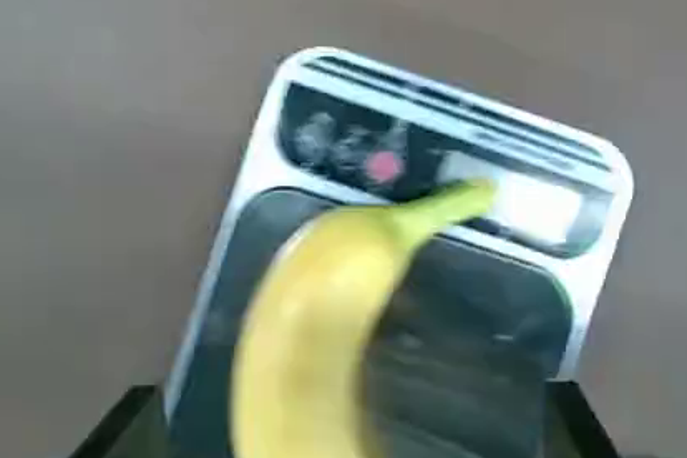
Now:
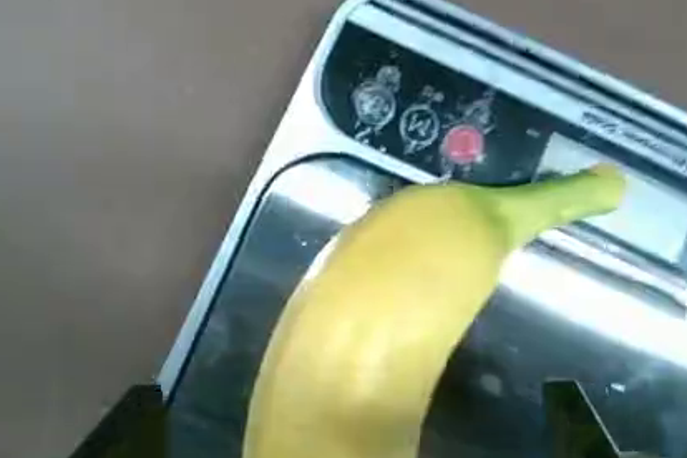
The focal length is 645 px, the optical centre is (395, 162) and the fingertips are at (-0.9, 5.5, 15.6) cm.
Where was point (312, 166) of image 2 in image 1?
[270, 196]
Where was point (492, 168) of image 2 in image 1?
[405, 181]
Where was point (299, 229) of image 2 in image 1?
[264, 239]
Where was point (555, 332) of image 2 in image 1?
[454, 299]
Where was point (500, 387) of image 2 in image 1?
[416, 341]
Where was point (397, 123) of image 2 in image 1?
[332, 154]
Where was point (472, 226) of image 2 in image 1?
[370, 238]
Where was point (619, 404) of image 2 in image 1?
[508, 350]
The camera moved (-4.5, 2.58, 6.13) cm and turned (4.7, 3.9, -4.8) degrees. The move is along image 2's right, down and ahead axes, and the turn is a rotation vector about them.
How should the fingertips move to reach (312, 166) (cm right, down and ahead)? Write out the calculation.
Same point in image 1: (270, 196)
Lens distortion: small
With the camera's turn undone = (270, 196) rotated by (-4.7, -3.9, 4.8) degrees = (218, 238)
Parallax in x = 218 - 312 = -94 px
Pixels from centre = 218 - 395 = -177 px
Depth = (focal length × move right - pixels from centre × move ahead) / parallax = (645 × (-4.5) - (-177) × 6.13) / (-94) = (-2902.5 - (-1085.01)) / (-94) = -1817.49 / (-94) = 19.3 cm
Right of the camera = (x - centre x) × depth / focal length = (312 - 395) × 19.3 / 645 = -2.5 cm
Down from the camera = (y - centre y) × depth / focal length = (166 - 162) × 19.3 / 645 = 0.1 cm
From the fingertips = (right, down, depth) - fingertips = (-2.5, 0.1, 19.3) - (-0.9, 5.5, 15.6) = (-1.6, -5.4, 3.7) cm
If I closed now, would that point be between the fingertips? no
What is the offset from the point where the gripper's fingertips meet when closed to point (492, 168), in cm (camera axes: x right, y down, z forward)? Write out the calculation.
Same point in image 1: (405, 181)
Lens distortion: small
With the camera's turn undone = (405, 181) rotated by (-4.7, -3.9, 4.8) degrees = (357, 233)
Parallax in x = 357 - 492 = -135 px
Pixels from centre = 357 - 395 = -38 px
Depth = (focal length × move right - pixels from centre × move ahead) / parallax = (645 × (-4.5) - (-38) × 6.13) / (-135) = (-2902.5 - (-232.94)) / (-135) = -2669.56 / (-135) = 19.8 cm
Right of the camera = (x - centre x) × depth / focal length = (492 - 395) × 19.8 / 645 = 3.0 cm
Down from the camera = (y - centre y) × depth / focal length = (168 - 162) × 19.8 / 645 = 0.2 cm
From the fingertips = (right, down, depth) - fingertips = (3.0, 0.2, 19.8) - (-0.9, 5.5, 15.6) = (3.9, -5.3, 4.2) cm
If I closed now, would that point be between the fingertips? no
